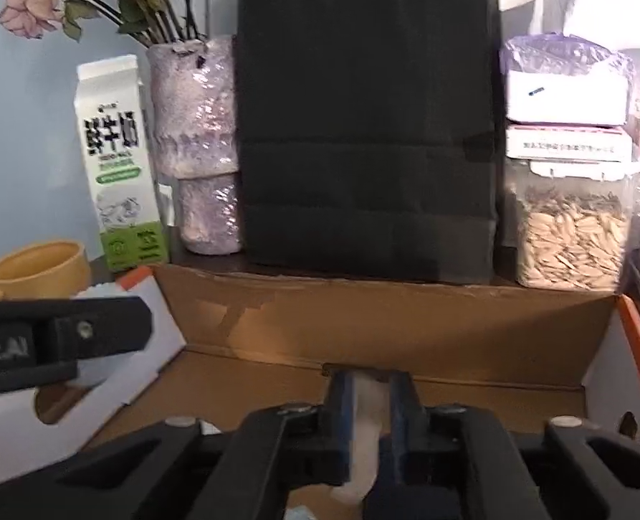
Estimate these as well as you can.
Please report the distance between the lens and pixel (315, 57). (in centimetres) 47.4 centimetres
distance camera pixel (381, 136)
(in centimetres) 47.1 centimetres
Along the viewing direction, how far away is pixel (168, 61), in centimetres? 51.3 centimetres
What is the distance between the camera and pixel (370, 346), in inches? 13.6 inches
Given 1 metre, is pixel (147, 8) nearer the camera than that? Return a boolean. true
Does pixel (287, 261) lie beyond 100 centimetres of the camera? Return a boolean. false
